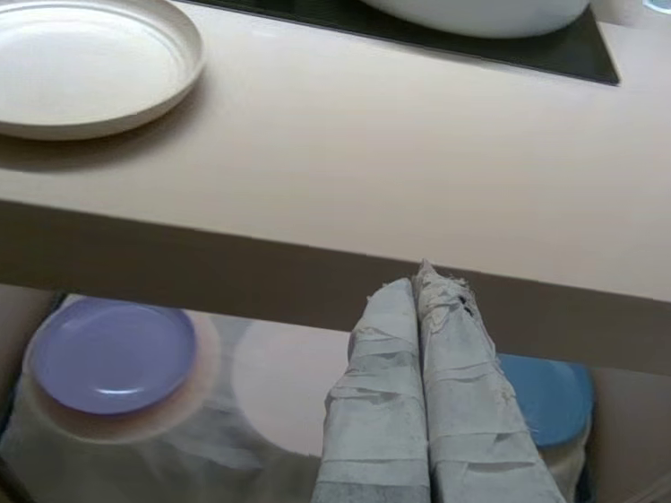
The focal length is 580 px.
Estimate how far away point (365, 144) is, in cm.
42.9
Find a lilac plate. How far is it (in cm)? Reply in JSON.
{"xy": [113, 351], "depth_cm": 75.2}
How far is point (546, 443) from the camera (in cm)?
75.4
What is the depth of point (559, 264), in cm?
39.1
